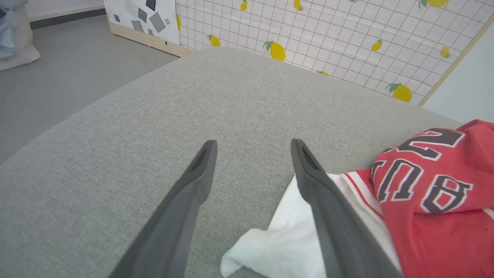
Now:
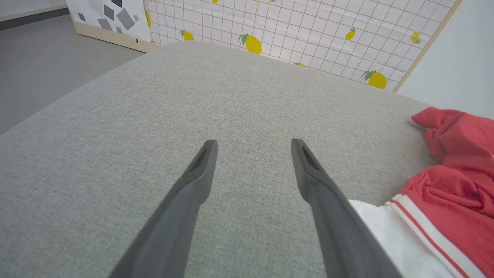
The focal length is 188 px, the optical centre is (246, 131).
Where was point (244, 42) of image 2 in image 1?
[268, 49]
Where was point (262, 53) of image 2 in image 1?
[286, 60]
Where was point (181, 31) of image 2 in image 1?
[208, 36]
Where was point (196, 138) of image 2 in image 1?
[234, 139]
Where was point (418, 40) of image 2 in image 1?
[448, 54]
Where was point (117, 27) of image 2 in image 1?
[149, 30]
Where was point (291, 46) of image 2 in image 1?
[315, 54]
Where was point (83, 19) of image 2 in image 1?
[118, 20]
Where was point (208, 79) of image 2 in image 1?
[243, 85]
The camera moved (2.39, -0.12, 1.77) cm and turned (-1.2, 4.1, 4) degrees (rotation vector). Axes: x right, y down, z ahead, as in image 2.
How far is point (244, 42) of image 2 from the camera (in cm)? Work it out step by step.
Match in image 1: (268, 49)
Lens distortion: small
With the camera's turn undone = (268, 49) rotated by (1.2, -4.1, -4) degrees = (249, 44)
Parallax in x = 249 - 244 = 5 px, too small to triangulate
Depth: about 87.9 cm
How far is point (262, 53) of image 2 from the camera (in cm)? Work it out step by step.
Match in image 1: (286, 60)
Lens distortion: small
With the camera's turn undone = (286, 60) rotated by (1.2, -4.1, -4) degrees = (267, 54)
Parallax in x = 267 - 262 = 5 px, too small to triangulate
Depth: about 89.0 cm
